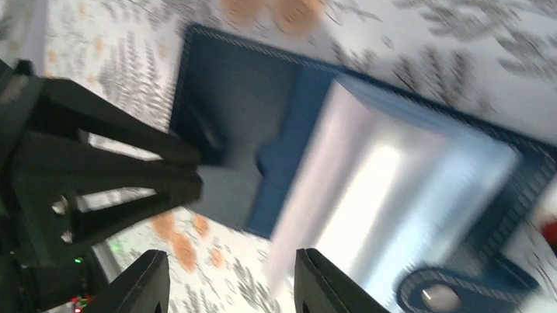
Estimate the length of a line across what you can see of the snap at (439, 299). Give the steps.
Physical size ≈ 1.2 cm
Endpoints: (426, 305), (455, 293)
Size in the image = √((455 - 426)² + (305 - 293)²) = 31 px
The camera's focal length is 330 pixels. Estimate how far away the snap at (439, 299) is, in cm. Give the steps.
Distance = focal length · physical size / size in the image = 330 · 1.2 / 31 = 12.8 cm
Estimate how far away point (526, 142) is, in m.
0.109
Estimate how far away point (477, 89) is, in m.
0.118
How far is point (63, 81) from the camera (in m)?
0.158
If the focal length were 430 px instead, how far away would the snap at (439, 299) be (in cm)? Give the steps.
Distance = focal length · physical size / size in the image = 430 · 1.2 / 31 = 16.6 cm
